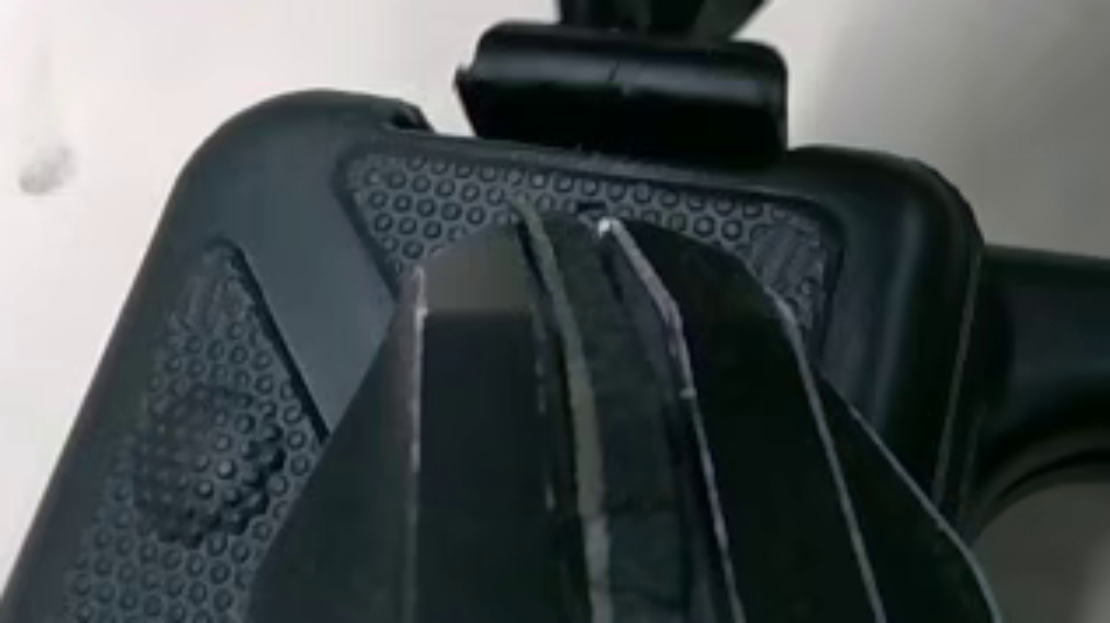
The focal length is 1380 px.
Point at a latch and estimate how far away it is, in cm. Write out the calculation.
Pixel: (618, 89)
Opposite edges: (456, 80), (787, 110)
Apparent span = √((787 - 456)² + (110 - 80)²) = 332 px
Real span ≈ 2.7 cm
Depth = focal length × real span / apparent span = 1380 × 2.7 / 332 = 11.2 cm
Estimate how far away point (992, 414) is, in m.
0.109
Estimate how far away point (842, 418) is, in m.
0.067
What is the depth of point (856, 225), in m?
0.101
